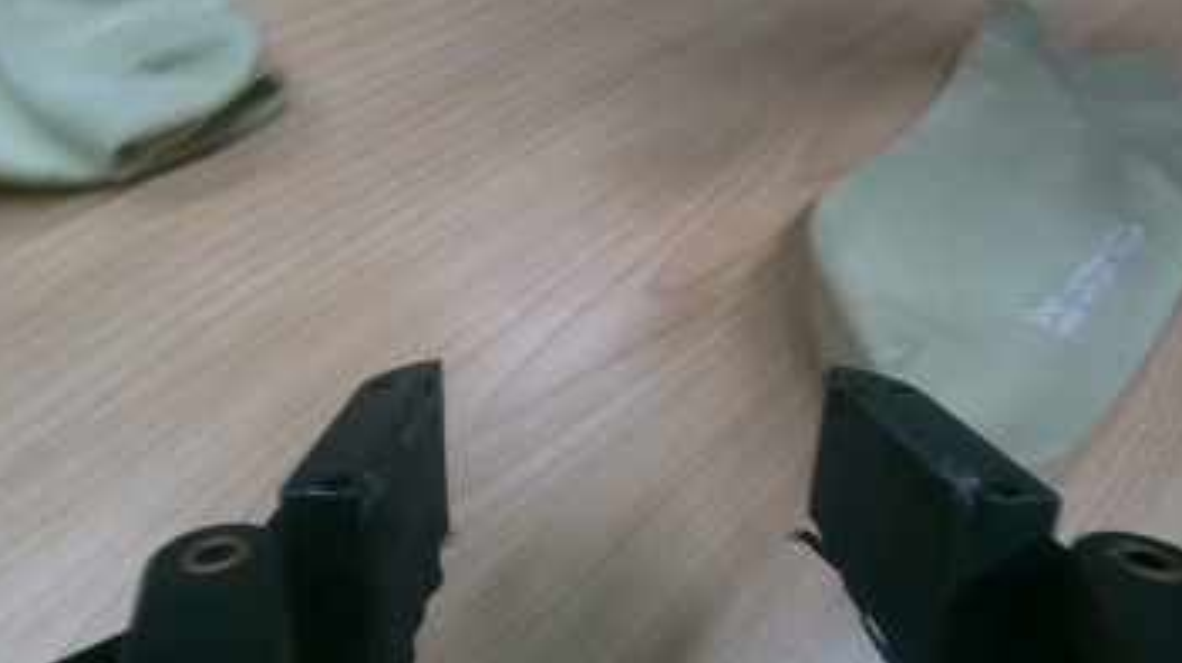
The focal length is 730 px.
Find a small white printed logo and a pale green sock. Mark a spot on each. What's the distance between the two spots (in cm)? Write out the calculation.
Small white printed logo: pixel (1059, 314), depth ≈ 16.7 cm
Pale green sock: pixel (1008, 240), depth ≈ 18.0 cm
Offset across the image ≈ 2.0 cm
Depth offset = 18.0 − 16.7 = 1.3 cm
Total distance = √(offset across the image² + depth offset²) = √(2.0² + 1.3²) = 2.4 cm
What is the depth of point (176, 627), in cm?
5.7
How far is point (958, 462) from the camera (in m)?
0.07
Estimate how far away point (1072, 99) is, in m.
0.22
